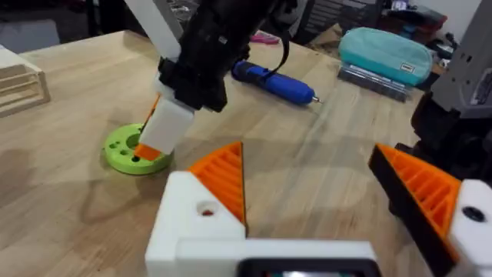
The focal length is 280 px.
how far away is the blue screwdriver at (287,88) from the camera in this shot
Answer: 22.8 inches or so.
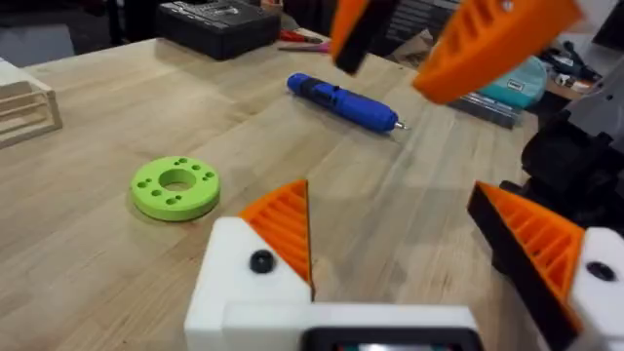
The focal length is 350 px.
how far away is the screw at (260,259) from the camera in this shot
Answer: 5.8 inches or so.
